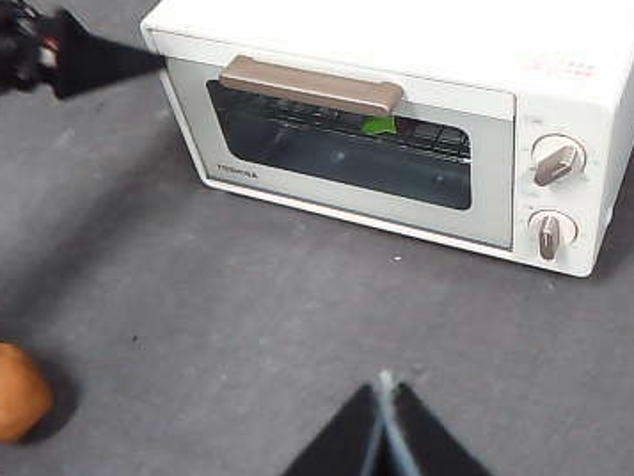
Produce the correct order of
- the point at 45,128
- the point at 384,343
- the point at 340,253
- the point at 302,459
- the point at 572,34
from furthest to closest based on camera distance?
the point at 45,128 > the point at 340,253 > the point at 384,343 > the point at 572,34 > the point at 302,459

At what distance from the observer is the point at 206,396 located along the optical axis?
2.075ft

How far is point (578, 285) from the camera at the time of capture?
2.116ft

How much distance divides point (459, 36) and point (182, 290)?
0.323 metres

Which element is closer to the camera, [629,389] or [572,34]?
[572,34]

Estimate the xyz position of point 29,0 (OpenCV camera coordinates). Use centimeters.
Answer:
(-36.1, -29.9, 105.5)

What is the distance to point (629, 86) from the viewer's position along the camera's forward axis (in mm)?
524

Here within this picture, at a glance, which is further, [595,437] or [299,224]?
[299,224]

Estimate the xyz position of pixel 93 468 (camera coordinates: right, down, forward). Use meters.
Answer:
(-0.164, 0.171, 0.609)

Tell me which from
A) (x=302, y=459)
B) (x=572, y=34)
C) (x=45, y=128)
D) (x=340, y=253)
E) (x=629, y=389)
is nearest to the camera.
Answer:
(x=302, y=459)

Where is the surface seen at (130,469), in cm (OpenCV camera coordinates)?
(-13.7, 17.1, 60.4)

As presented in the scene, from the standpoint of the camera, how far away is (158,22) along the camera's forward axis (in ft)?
2.046

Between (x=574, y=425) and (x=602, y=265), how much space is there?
15.3cm

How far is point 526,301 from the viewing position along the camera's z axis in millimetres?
644

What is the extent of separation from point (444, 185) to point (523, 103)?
11.5 cm

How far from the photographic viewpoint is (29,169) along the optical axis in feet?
2.760

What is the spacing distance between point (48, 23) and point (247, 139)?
18.7cm

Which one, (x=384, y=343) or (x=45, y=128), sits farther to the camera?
(x=45, y=128)

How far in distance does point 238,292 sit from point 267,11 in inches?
9.25

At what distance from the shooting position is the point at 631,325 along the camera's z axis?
24.13 inches

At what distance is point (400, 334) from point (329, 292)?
7.6cm

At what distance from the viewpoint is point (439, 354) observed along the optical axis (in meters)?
0.624

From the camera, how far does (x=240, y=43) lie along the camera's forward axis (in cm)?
59.7
